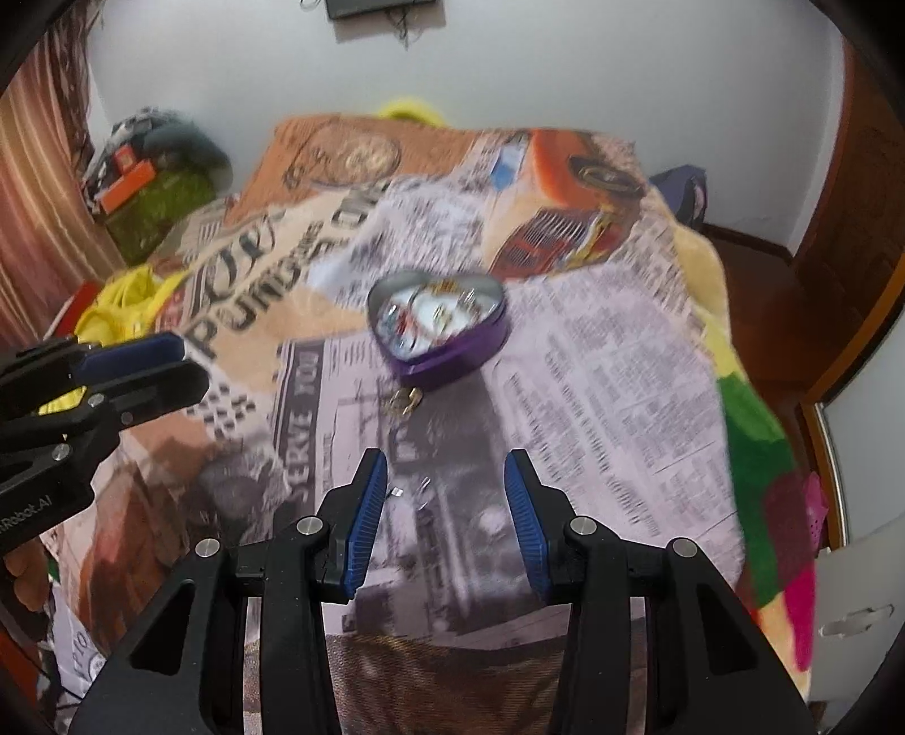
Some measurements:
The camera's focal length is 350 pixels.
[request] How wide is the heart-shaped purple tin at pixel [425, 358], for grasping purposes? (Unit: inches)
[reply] 3.5
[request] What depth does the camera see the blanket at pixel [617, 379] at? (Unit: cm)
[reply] 20.8
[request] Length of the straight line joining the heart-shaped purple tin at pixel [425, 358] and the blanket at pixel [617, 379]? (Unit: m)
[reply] 0.125
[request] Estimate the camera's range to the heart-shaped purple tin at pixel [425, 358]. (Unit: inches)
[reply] 8.1
